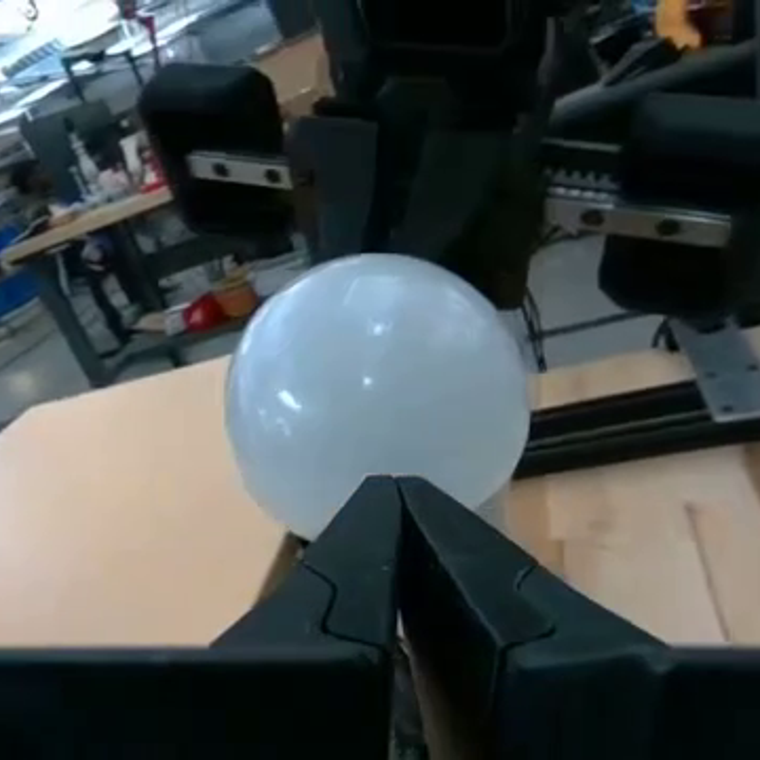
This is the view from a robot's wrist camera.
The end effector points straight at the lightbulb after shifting 0.2 cm left and 1.2 cm up.
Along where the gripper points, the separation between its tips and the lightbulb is 2.1 cm.
